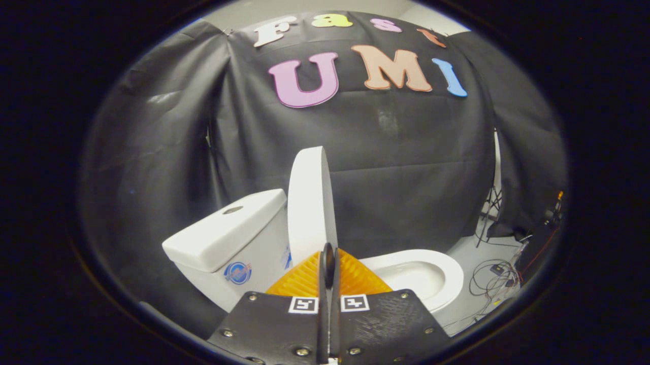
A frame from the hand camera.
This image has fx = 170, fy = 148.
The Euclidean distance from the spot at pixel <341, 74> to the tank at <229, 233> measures 76.9 cm.
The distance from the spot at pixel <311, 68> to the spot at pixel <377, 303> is 86.4 cm.
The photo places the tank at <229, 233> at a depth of 18.1 cm.
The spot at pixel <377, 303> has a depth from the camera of 5.9 cm.
